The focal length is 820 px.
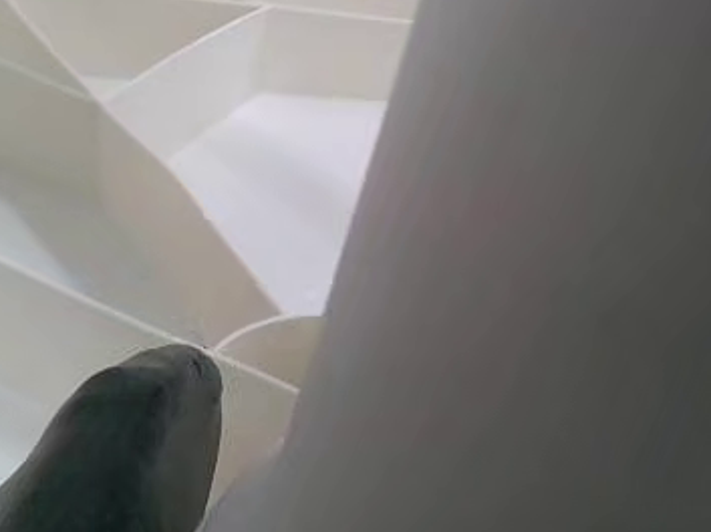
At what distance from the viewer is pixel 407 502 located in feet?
0.23

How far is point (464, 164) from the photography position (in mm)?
61

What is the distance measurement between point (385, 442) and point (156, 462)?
0.02 meters

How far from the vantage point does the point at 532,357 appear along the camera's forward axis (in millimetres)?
62

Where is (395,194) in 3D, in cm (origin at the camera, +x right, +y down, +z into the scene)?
(0.3, -0.6, 6.6)

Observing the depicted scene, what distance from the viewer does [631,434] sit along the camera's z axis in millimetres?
61

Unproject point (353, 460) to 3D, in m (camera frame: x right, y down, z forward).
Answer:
(0.000, 0.018, 0.072)

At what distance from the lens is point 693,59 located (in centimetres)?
5.2

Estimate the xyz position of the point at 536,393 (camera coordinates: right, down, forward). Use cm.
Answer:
(1.4, 1.0, 6.3)

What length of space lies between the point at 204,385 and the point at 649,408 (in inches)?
1.79

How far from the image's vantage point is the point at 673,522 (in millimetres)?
63

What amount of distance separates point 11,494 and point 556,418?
45 mm

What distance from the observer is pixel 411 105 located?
2.55 inches

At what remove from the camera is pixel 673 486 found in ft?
0.20

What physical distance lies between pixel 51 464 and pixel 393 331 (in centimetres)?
3.0

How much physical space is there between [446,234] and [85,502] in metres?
0.04

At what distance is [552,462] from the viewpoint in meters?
0.06
